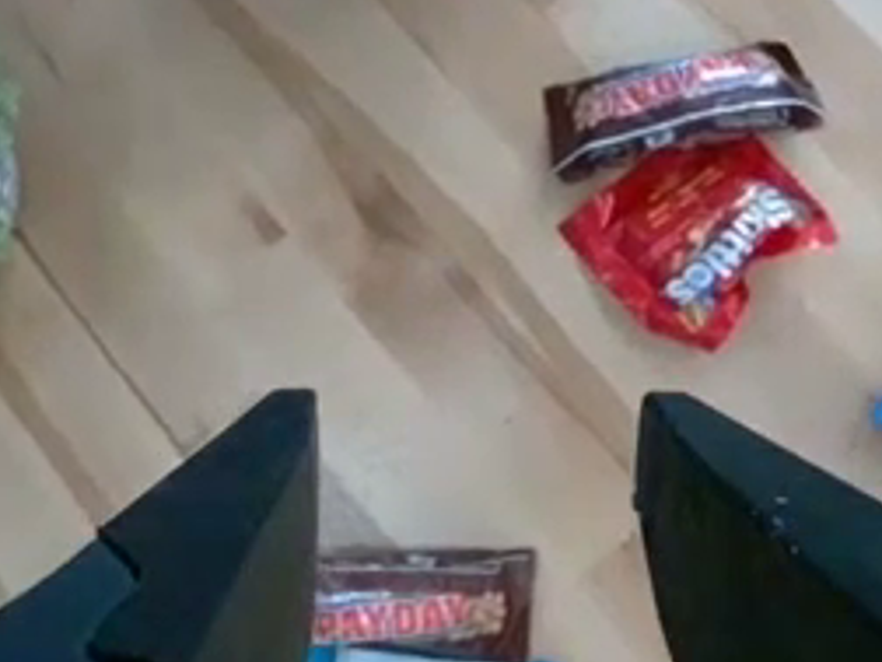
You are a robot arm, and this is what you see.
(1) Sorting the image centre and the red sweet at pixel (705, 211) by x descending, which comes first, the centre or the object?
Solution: the object
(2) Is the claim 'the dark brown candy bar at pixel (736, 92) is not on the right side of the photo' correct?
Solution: no
